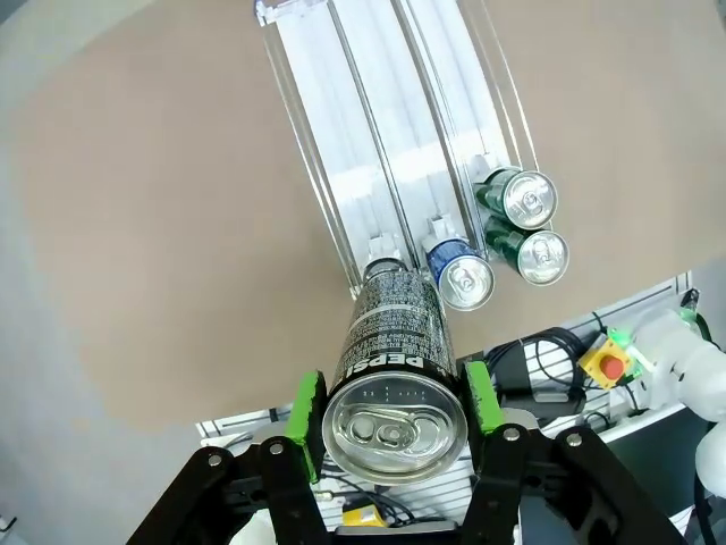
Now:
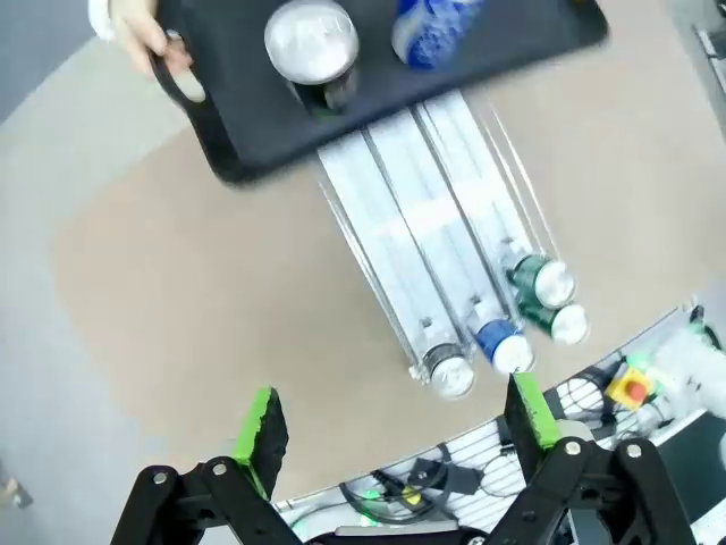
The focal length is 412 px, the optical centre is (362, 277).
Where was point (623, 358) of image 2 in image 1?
[603, 328]
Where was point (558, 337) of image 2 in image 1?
[526, 270]
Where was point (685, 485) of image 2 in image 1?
[648, 485]
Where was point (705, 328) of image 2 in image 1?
[696, 316]
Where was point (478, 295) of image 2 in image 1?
[440, 214]
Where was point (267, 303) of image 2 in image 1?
[203, 193]
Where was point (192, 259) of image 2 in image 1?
[134, 139]
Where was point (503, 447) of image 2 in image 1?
hidden
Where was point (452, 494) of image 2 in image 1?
hidden
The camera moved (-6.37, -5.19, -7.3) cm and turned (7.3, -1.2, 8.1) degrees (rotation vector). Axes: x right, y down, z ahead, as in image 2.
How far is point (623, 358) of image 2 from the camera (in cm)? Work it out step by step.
Match in image 1: (603, 328)
Lens distortion: too large to triangulate
Depth by eye ≈ 72.7 cm
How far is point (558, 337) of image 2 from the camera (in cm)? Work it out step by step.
Match in image 1: (526, 270)
Lens distortion: too large to triangulate
Depth by eye ≈ 42.4 cm
